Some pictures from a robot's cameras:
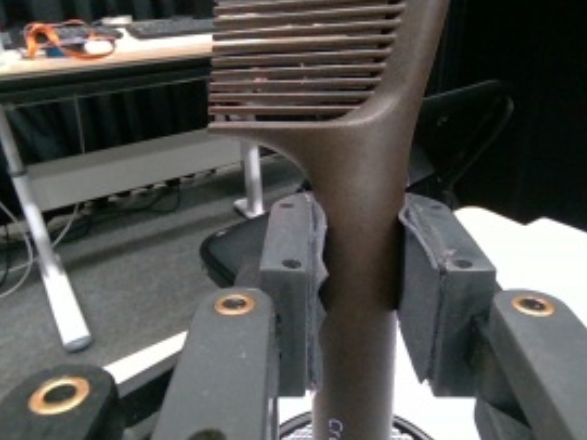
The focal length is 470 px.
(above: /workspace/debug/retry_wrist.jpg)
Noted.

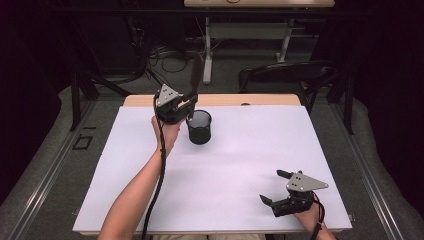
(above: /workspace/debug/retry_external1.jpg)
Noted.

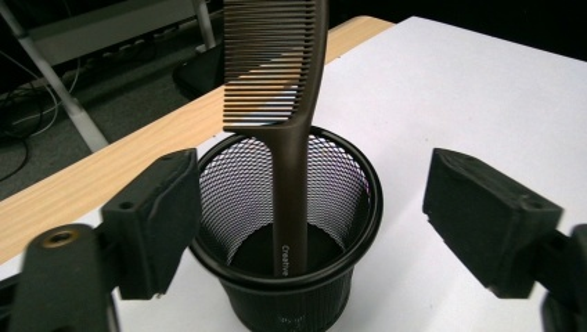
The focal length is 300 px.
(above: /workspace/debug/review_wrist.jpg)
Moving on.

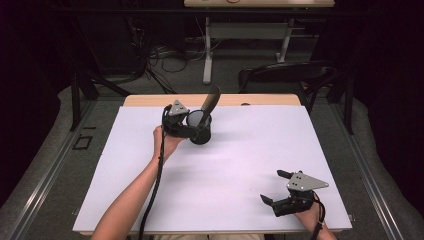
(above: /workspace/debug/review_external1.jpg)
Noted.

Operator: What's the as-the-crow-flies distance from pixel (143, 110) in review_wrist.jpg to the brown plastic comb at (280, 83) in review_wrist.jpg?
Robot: ~1487 millimeters.
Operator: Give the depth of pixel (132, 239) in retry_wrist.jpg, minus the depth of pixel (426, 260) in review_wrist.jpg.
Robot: 1560 millimeters.
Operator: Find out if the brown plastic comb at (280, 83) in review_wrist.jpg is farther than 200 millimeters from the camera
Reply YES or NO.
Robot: NO.
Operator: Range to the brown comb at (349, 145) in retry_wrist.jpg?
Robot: ~95 millimeters.
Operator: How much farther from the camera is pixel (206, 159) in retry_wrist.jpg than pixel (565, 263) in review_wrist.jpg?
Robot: 1658 millimeters.
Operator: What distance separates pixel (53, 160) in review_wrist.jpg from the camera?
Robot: ~1191 millimeters.
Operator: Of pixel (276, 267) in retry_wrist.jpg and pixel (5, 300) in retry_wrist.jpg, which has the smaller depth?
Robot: Pixel (276, 267) in retry_wrist.jpg.
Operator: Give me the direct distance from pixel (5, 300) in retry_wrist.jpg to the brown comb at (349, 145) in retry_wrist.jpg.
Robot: ~1655 millimeters.
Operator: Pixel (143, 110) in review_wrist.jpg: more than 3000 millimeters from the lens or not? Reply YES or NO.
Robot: NO.
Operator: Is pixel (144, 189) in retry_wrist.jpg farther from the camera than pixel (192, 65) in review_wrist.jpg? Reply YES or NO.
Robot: YES.
